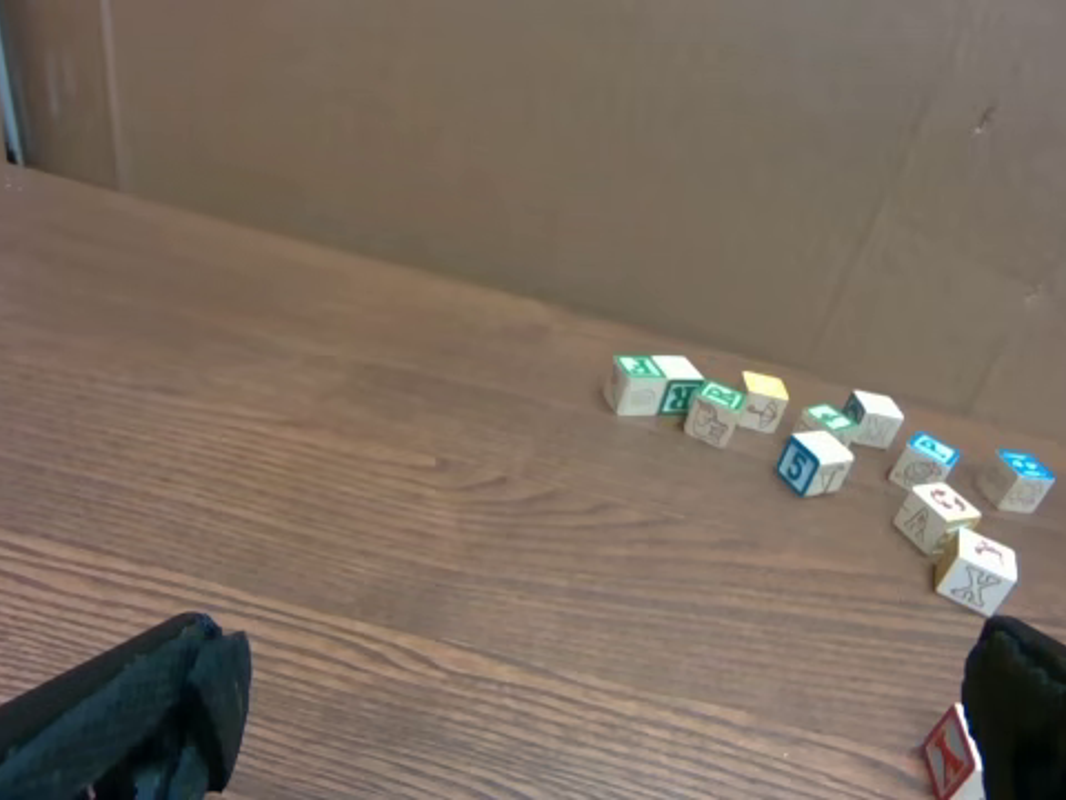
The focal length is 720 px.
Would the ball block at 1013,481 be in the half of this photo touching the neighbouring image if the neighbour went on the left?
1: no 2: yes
1: no
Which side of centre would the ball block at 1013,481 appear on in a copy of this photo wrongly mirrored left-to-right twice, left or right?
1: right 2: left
1: right
